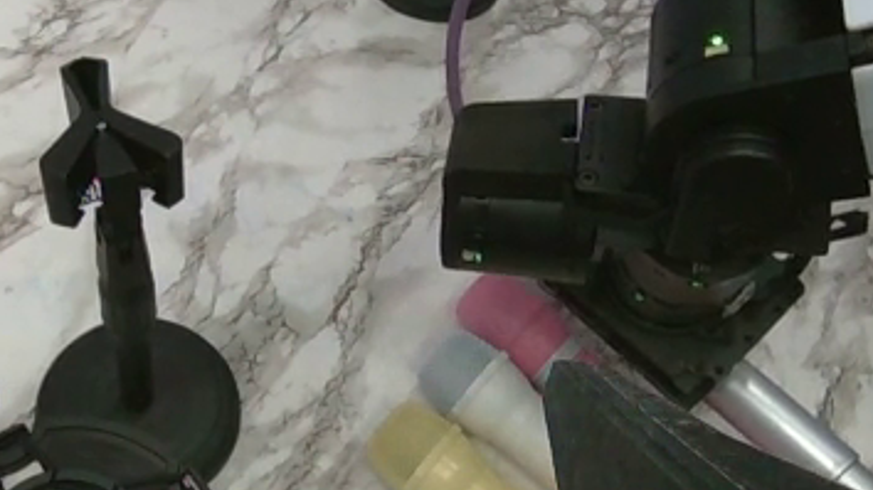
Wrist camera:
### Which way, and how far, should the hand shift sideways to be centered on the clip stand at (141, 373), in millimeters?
left: 79

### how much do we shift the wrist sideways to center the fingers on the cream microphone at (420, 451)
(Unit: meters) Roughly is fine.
right: 0.06

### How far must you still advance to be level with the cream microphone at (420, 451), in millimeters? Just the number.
160

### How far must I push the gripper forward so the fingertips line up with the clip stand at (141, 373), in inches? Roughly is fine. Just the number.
7

